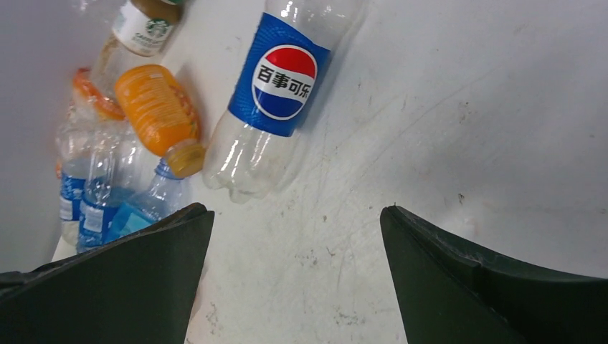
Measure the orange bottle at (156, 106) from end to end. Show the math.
Actual size ≈ 12.2 cm
Edges: (134, 68), (195, 172)
Apparent size = √((195 - 134)² + (172 - 68)²) = 121 px
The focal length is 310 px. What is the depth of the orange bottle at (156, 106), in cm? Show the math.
Depth = focal length · actual size / apparent size = 310 · 12.2 / 121 = 31.3 cm
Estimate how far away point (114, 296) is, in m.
0.072
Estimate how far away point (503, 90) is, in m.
0.184
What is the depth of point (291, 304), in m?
0.288
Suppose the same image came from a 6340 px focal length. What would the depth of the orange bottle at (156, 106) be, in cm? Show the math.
Depth = focal length · actual size / apparent size = 6340 · 12.2 / 121 = 639.2 cm
